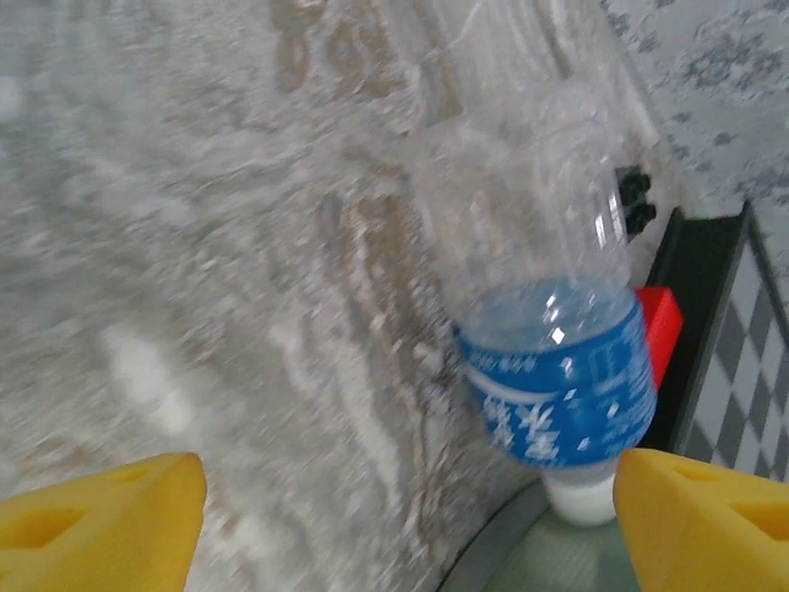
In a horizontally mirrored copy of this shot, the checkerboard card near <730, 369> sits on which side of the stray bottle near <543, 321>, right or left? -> Left
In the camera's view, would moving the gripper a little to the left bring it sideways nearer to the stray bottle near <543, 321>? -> No
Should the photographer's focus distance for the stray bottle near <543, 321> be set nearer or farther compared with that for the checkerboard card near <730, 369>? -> Nearer
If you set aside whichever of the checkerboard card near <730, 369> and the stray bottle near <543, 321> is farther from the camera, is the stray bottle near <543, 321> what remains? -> Yes
